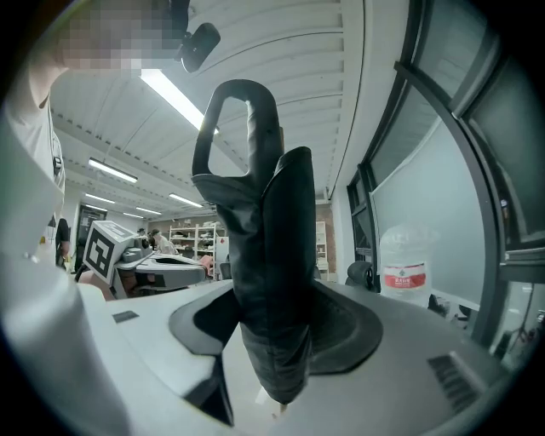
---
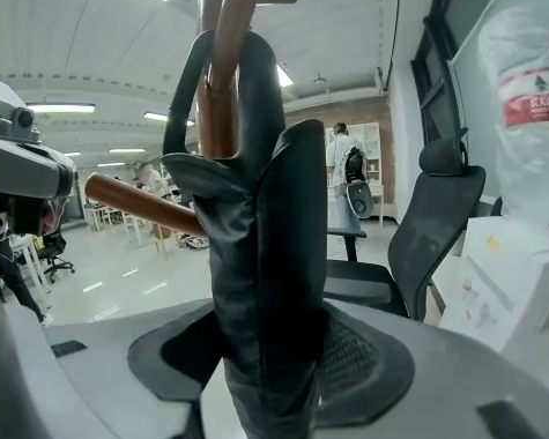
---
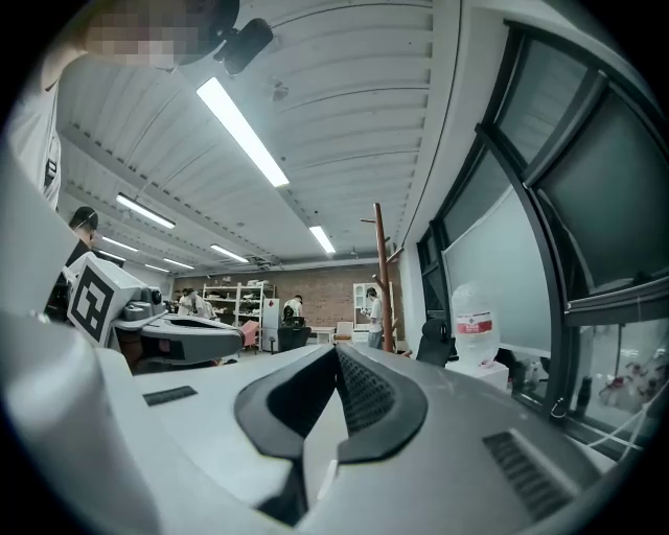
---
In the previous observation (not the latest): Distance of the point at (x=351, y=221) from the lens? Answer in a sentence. It's 2.30 metres away.
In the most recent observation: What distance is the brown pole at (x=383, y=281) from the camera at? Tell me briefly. Roughly 0.62 metres.
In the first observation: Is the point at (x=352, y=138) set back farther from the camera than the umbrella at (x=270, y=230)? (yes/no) Yes.
